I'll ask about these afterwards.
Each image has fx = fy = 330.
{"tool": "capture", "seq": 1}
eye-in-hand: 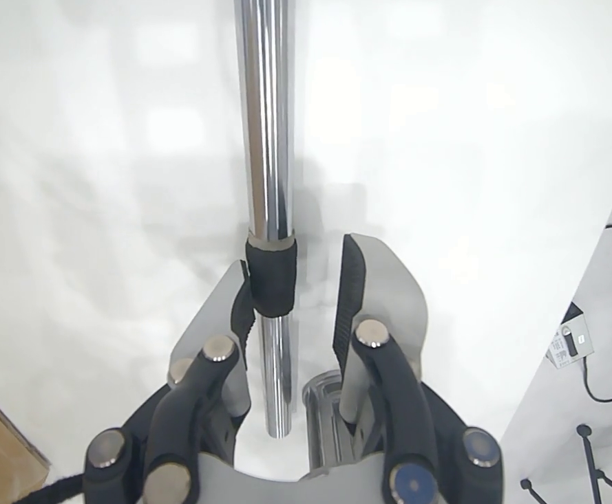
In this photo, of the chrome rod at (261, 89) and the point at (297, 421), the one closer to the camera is the chrome rod at (261, 89).
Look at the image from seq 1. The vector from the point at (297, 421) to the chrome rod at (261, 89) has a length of 20.2 cm.
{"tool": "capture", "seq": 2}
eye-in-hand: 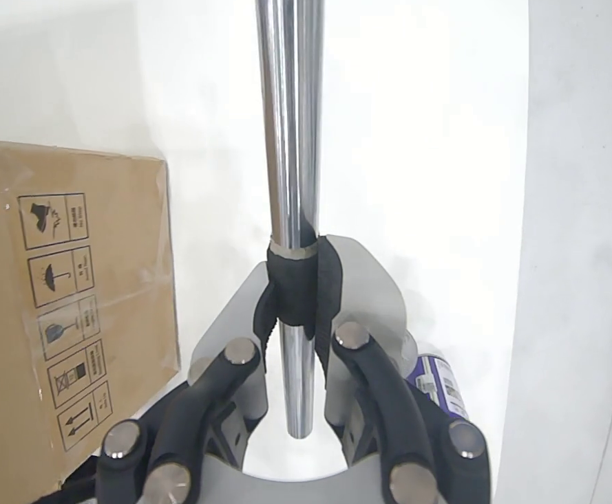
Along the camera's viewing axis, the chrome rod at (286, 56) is 7.9 cm out.
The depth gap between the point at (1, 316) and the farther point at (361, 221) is 11.6 cm.
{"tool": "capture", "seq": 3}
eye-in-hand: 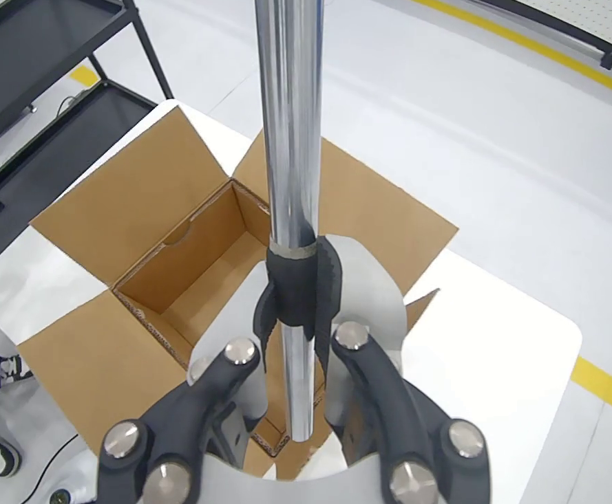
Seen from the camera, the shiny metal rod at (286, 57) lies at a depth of 8.0 cm.
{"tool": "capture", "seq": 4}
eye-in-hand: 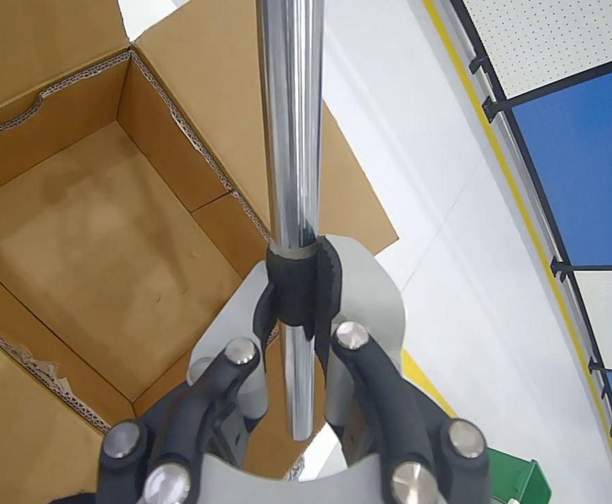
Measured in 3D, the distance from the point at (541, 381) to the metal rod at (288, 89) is 311.8 cm.
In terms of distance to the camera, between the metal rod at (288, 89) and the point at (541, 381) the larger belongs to the point at (541, 381).
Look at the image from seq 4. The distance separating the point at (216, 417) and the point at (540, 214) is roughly 302.1 cm.
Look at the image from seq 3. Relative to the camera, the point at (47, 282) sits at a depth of 61.5 cm.
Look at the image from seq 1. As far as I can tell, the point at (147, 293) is 14.9 cm from the camera.
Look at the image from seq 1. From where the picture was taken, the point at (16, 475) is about 20.9 cm away.
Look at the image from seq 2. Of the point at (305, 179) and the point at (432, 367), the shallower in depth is the point at (305, 179).
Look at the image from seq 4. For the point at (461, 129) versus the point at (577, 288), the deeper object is the point at (577, 288).
